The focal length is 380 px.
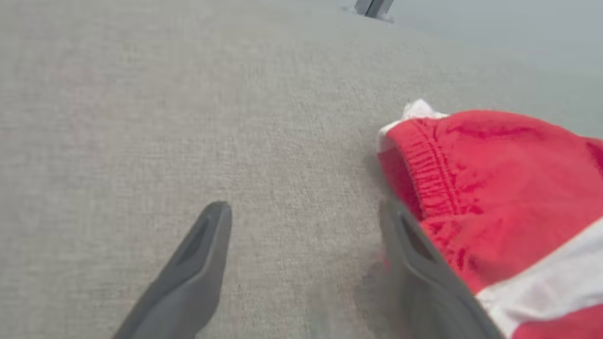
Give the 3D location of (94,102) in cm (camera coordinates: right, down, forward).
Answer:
(-9.7, -3.2, 18.0)

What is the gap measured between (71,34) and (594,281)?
263 mm

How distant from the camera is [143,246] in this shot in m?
0.144

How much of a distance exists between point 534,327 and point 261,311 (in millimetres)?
101

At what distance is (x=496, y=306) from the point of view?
0.414 feet

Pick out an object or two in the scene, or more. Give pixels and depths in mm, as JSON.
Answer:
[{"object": "garment", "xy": [557, 252], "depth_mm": 123}]

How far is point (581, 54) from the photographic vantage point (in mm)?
843

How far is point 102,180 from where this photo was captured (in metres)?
0.156

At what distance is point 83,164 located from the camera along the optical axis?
0.518 ft

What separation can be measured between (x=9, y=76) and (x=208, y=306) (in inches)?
6.33

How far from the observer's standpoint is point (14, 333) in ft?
0.380

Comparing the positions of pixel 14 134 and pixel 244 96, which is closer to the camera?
pixel 14 134

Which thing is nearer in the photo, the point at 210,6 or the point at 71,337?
the point at 71,337

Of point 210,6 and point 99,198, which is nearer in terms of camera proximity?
point 99,198

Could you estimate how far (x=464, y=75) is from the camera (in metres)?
0.336

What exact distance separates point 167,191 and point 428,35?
0.323 metres

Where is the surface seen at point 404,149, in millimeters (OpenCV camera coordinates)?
(50, -10, 182)

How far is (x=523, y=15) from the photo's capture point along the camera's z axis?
734 mm
